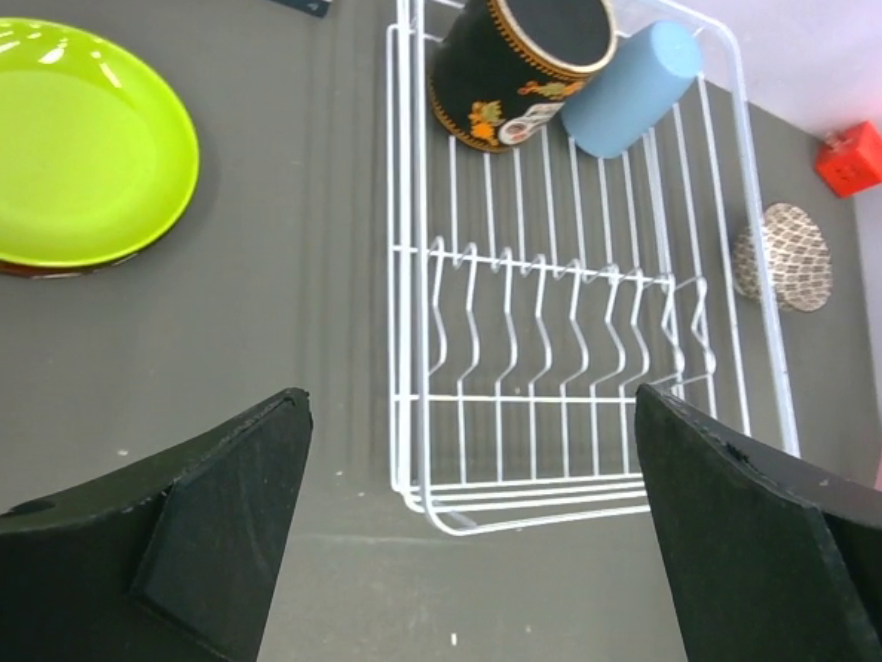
### How far forward must the end effector still travel before its fingertips come level with the pale blue cup? Give it in centimeters. Tell me briefly.
Still 35.8 centimetres.

### Does the rack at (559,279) lie on the left-hand or right-hand side of the gripper? Tell me briefly.
Should be right.

### Give the depth of the rack relative to the camera. Give it in centimeters. Tell me briefly.
About 50.6 centimetres.

### Give the horizontal offset in the image from the fingertips to the pale blue cup. Give it in centimeters. Tell me briefly.
Probably 14.2 centimetres right.

